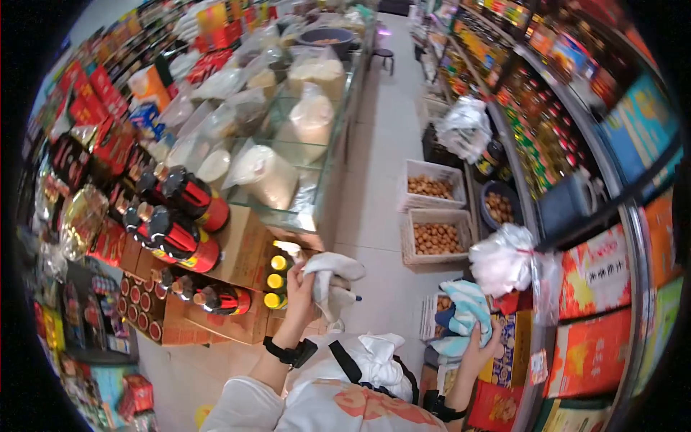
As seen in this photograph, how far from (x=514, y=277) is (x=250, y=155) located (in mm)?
1049

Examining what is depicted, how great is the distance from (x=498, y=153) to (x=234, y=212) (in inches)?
50.80

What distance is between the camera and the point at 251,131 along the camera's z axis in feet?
2.628

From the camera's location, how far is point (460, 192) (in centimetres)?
156.5

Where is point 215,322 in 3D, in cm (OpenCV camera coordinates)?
(-58.0, 45.7, 71.9)

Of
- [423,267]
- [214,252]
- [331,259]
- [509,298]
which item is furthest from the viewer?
[423,267]

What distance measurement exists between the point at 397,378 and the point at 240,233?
0.567 meters

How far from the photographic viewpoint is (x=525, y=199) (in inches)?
26.14

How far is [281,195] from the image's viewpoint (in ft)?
2.522

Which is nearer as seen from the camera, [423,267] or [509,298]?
[509,298]

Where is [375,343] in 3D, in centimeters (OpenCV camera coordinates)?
(5.5, 32.0, 47.9)

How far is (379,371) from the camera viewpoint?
14.75 inches

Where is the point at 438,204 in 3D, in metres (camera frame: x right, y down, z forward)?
(0.611, -0.070, 1.490)

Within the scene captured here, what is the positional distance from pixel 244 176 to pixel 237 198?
0.662ft

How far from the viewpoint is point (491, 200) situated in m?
1.077

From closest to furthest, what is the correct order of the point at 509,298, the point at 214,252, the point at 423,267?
the point at 214,252
the point at 509,298
the point at 423,267

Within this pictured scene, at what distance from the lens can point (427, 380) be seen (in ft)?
3.374

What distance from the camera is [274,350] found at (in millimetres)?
338

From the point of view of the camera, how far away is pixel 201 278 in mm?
653

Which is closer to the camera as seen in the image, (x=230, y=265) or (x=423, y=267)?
(x=230, y=265)

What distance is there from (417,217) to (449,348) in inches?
49.72

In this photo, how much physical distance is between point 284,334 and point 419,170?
1.522m
